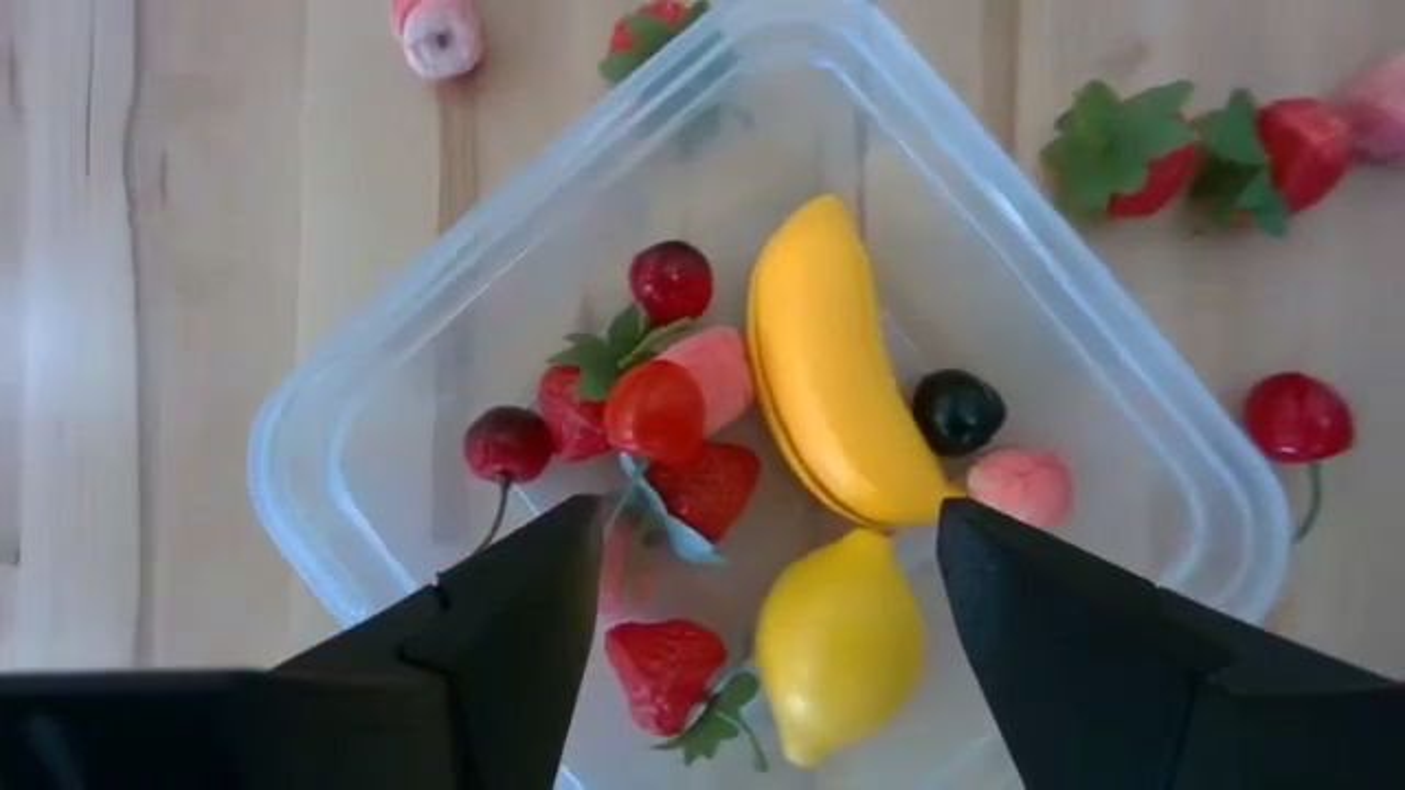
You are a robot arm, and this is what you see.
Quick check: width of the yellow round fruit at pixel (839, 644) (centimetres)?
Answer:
4.4 centimeters
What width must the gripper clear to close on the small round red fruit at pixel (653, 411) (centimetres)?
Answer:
2.6 centimeters
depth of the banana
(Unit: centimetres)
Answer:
18.2 centimeters
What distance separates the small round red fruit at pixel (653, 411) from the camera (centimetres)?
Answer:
17.7 centimeters
